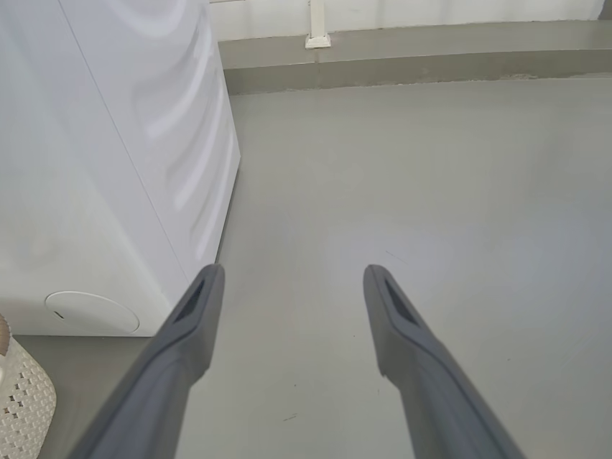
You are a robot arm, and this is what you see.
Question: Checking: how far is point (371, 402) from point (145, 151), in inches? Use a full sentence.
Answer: Point (371, 402) and point (145, 151) are 13.8 inches apart.

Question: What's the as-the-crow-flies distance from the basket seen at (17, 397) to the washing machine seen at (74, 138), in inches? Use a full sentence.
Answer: A string stretched from the basket seen at (17, 397) to the washing machine seen at (74, 138) would measure 11.2 inches.

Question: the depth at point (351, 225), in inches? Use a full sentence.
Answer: The range from the camera to point (351, 225) is 23.3 inches.

